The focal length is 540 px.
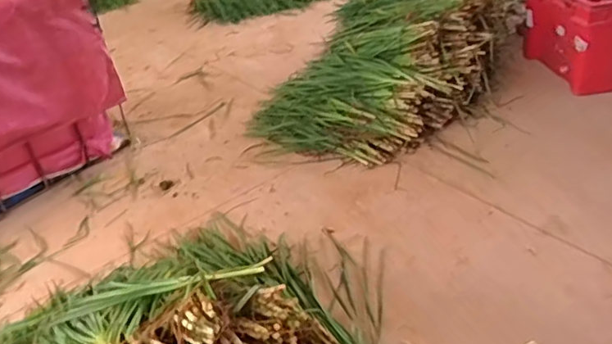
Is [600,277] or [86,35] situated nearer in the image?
[600,277]

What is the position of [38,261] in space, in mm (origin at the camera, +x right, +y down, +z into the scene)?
(-658, 221, 1316)

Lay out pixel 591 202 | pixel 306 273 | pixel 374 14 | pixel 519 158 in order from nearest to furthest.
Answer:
pixel 306 273 < pixel 591 202 < pixel 519 158 < pixel 374 14

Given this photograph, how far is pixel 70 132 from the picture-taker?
1.574 meters

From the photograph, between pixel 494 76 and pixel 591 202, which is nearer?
pixel 591 202

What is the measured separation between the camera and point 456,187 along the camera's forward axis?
1.484m

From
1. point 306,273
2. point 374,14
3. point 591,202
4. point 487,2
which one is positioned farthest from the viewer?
point 374,14

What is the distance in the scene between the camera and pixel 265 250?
1.271m

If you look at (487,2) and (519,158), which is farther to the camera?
(487,2)

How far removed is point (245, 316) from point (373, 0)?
1596 millimetres

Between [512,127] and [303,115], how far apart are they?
0.660 meters

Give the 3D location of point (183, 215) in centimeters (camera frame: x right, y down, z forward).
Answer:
(-33.5, 11.9, 146.7)

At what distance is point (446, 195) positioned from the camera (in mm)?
1464

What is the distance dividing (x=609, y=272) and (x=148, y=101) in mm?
1586

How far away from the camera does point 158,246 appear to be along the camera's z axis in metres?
1.335

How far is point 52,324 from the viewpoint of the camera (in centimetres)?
83.7

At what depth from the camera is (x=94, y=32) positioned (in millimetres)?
1514

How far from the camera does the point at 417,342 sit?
3.540 ft

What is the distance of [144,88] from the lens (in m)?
2.145

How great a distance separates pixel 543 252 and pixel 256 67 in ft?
4.250

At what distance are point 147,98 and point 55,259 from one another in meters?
0.898

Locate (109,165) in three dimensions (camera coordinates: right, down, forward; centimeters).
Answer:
(-60.4, -1.9, 165.2)

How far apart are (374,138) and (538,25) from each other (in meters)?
0.878
